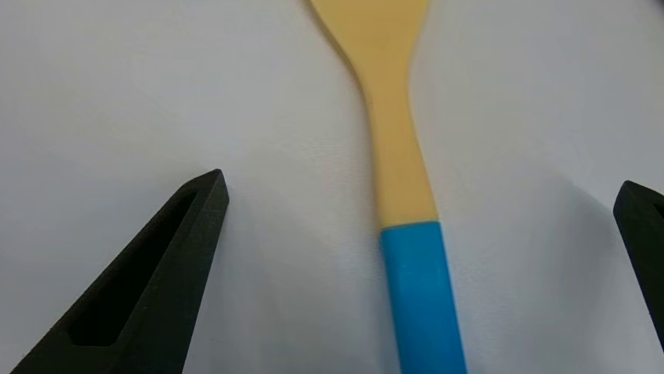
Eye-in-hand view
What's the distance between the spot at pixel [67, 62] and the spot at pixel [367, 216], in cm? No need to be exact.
9 cm.

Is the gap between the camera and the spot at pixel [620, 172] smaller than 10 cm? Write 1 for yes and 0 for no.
0

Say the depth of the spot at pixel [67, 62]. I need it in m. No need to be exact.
0.13 m.

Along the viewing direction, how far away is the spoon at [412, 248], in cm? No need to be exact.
13 cm.

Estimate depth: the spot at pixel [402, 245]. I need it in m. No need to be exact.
0.13 m.

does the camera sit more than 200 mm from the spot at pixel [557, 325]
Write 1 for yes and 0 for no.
0

